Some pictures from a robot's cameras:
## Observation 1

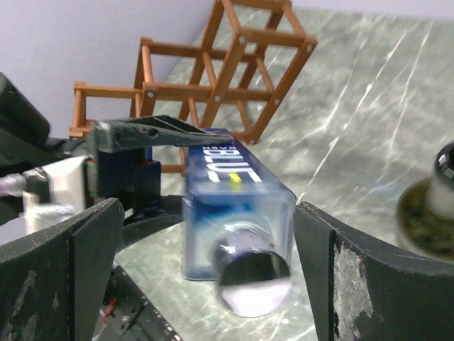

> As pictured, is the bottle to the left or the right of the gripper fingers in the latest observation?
right
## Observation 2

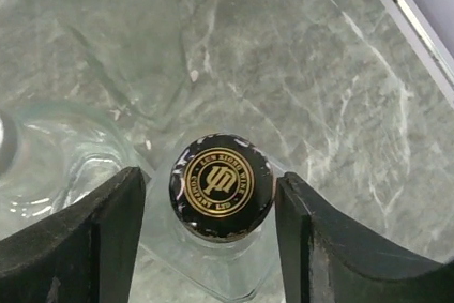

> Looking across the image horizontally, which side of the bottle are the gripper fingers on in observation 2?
right
